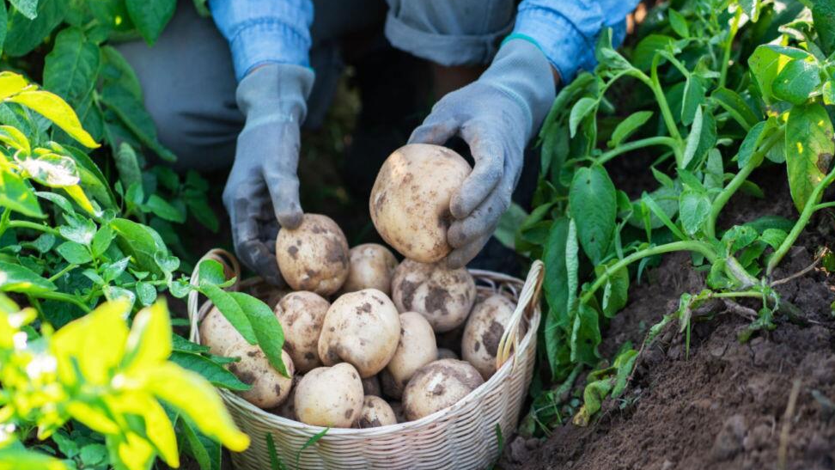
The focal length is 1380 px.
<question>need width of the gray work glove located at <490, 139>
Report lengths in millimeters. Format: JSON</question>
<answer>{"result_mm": 92}</answer>
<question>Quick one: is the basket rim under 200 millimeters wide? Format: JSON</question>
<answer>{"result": false}</answer>
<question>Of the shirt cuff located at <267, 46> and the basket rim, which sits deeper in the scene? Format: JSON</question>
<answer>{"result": "shirt cuff"}</answer>
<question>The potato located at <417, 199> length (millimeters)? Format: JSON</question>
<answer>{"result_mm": 98}</answer>
